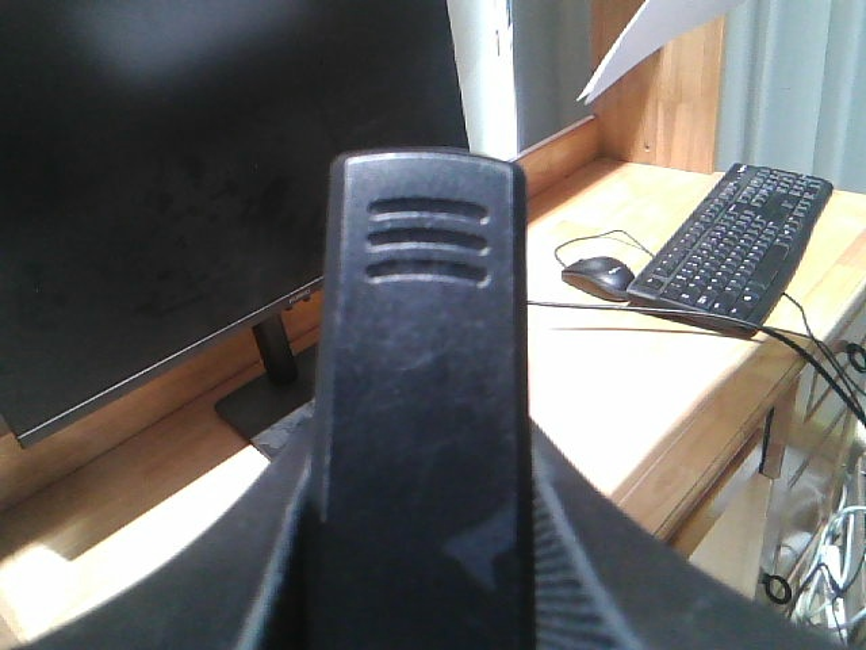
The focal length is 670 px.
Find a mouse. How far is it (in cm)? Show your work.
Location: (600, 276)
Edge pixels: (566, 266), (628, 284)
Apparent size = √((628 − 566)² + (284 − 266)²) = 65 px
Actual size ≈ 8.4 cm
Distance from the camera = focal length × actual size ÷ apparent size = 670 × 8.4 ÷ 65 = 86.6 cm
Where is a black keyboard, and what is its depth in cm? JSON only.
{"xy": [738, 243], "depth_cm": 87.4}
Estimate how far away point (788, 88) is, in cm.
117.6
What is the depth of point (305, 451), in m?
0.093
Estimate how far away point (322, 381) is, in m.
0.093
